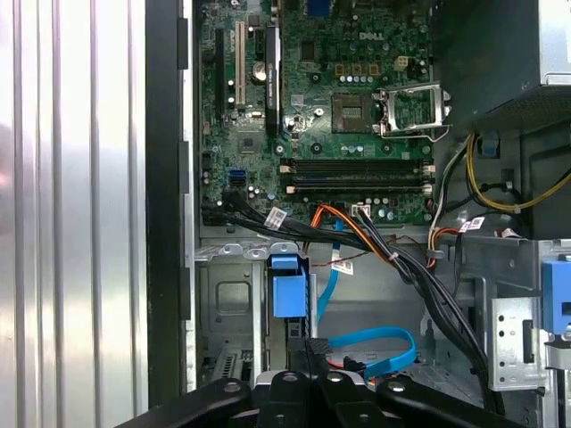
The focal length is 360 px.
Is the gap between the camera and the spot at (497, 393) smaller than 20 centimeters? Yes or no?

no

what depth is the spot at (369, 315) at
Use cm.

38.9 centimeters

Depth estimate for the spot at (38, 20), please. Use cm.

37.9 centimeters

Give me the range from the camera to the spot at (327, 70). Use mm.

373 millimeters

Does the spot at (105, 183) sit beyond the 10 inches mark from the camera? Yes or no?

yes

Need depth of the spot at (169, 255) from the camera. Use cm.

20.7 centimeters

